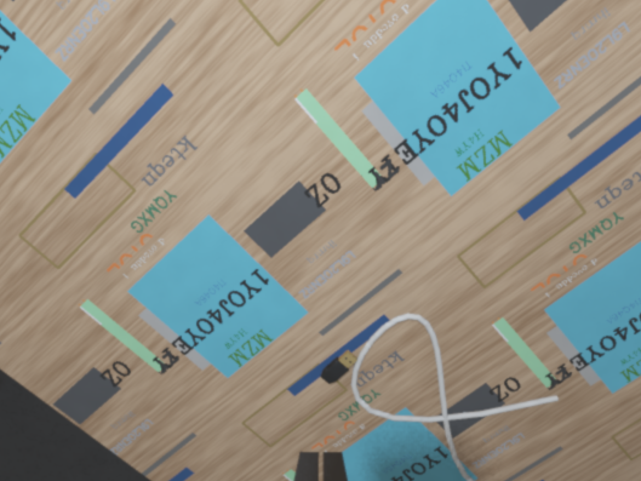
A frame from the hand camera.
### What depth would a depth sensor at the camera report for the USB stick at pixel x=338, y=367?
around 41 centimetres

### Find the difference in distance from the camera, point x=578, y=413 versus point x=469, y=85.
around 10 centimetres

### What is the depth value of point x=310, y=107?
around 34 centimetres

